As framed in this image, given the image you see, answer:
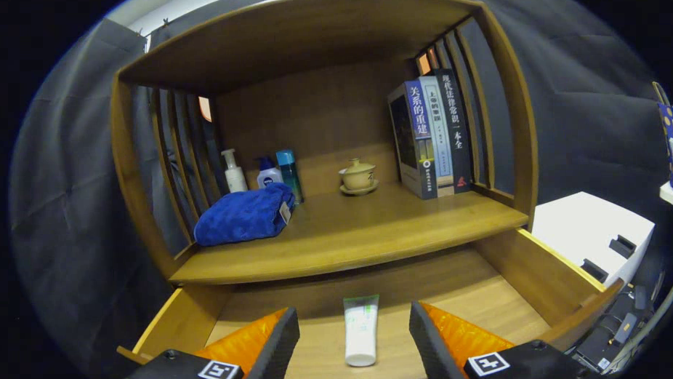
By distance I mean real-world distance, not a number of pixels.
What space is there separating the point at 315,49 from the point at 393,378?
2.062 feet

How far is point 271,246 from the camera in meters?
0.33

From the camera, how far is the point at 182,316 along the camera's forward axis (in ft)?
0.79

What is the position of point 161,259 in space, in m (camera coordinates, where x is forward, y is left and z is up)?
(0.272, 0.267, -0.109)

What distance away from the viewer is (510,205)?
0.29 m

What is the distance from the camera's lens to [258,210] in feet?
1.24

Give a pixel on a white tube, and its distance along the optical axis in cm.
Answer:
[361, 330], 23.5 cm

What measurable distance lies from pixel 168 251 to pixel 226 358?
1.027 ft

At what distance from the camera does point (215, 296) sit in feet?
1.11

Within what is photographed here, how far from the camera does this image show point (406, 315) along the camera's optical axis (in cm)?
26.7

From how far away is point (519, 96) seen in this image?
0.705ft

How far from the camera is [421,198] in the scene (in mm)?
416

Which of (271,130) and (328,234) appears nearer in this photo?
(328,234)

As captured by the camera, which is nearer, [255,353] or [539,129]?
[255,353]

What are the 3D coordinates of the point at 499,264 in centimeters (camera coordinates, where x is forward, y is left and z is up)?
(29.1, -25.6, -12.8)

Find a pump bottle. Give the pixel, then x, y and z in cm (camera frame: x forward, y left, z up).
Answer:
[234, 171], at (54.2, 24.8, 5.6)

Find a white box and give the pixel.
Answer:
(589, 234)

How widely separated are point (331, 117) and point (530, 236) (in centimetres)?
50.8

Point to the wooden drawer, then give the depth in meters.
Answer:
[520, 270], 0.238 meters

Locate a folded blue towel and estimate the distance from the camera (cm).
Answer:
(243,214), 37.4 cm

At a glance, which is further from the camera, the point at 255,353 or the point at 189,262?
the point at 189,262

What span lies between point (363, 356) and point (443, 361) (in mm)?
184

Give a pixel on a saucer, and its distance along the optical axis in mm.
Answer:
[359, 192], 511 mm
